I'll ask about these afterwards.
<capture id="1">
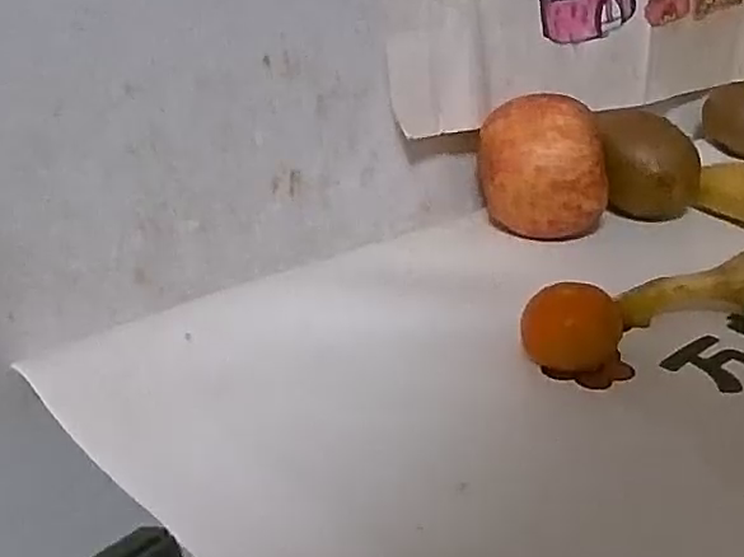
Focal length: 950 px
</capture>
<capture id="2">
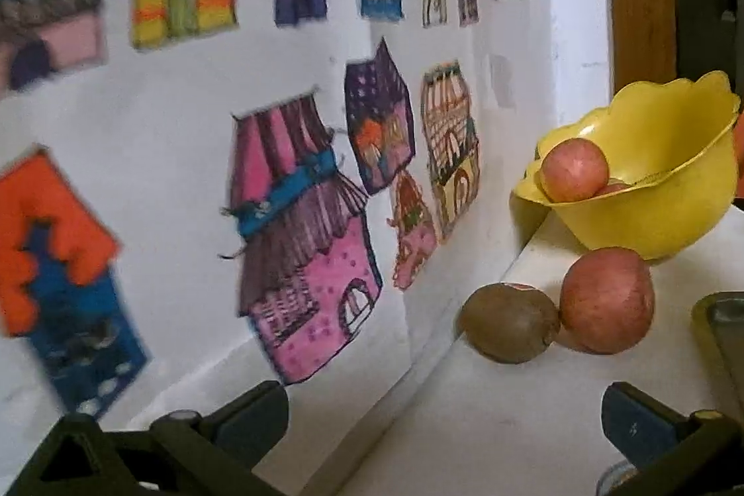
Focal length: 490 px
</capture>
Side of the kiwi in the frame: right.
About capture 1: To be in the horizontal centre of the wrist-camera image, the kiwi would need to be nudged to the left.
